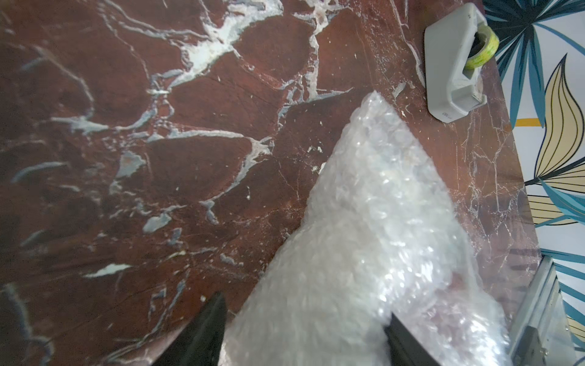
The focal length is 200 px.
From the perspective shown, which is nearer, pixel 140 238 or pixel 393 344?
pixel 393 344

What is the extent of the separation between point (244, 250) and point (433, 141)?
0.26 m

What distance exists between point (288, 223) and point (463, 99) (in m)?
0.25

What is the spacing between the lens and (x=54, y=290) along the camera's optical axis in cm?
9.0

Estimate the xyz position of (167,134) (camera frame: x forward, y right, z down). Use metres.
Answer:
(0.117, -0.071, -0.025)

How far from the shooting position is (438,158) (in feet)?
0.86

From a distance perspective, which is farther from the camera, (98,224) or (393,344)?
(98,224)

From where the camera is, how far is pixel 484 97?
0.24 m

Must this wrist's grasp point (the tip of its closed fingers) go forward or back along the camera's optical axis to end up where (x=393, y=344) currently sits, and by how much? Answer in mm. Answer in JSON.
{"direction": "back", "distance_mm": 30}

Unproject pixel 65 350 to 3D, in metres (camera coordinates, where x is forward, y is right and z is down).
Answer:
(0.090, -0.100, 0.070)

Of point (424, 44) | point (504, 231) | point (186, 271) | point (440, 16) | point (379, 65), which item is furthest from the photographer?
point (504, 231)

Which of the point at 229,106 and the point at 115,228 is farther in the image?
the point at 229,106

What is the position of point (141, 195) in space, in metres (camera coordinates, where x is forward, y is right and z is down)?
(0.109, -0.080, 0.006)

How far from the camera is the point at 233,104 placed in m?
0.14

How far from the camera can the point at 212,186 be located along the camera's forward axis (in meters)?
0.13

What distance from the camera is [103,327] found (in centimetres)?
9.6

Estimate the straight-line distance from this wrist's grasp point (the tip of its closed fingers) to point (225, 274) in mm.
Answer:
50

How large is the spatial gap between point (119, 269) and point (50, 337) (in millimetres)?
32

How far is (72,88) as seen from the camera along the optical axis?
0.10m

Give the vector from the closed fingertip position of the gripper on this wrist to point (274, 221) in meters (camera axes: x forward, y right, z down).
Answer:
(0.049, -0.012, -0.025)

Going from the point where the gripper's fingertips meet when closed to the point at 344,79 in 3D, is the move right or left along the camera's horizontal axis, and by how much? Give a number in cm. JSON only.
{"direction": "right", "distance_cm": 5.0}

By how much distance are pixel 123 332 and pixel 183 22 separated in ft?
0.54

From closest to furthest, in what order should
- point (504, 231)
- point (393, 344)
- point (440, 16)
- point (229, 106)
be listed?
point (393, 344) → point (229, 106) → point (440, 16) → point (504, 231)

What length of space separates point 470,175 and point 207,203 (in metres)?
0.36

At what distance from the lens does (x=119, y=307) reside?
0.10 meters

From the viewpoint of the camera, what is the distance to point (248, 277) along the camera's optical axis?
5.17 inches

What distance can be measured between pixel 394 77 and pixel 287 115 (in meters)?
0.15
